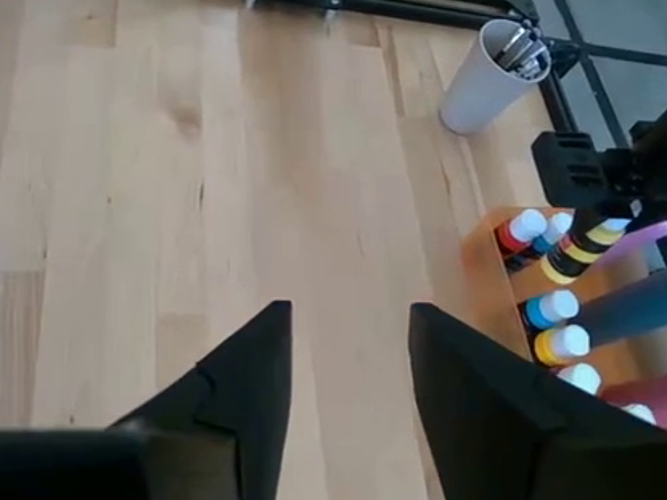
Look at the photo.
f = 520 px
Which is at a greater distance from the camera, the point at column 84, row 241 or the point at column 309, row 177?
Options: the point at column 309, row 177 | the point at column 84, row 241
the point at column 309, row 177

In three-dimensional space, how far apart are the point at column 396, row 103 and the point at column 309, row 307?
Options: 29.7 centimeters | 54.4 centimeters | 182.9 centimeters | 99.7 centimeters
29.7 centimeters

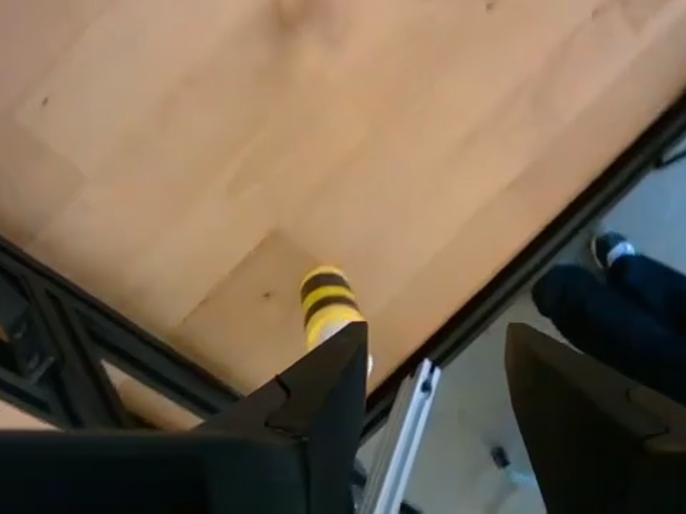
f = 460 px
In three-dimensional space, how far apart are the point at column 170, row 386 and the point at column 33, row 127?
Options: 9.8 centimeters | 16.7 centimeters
16.7 centimeters

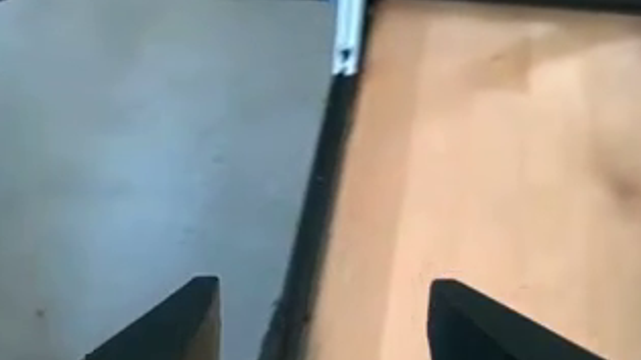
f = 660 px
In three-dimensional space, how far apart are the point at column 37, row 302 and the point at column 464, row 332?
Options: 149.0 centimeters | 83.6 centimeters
149.0 centimeters

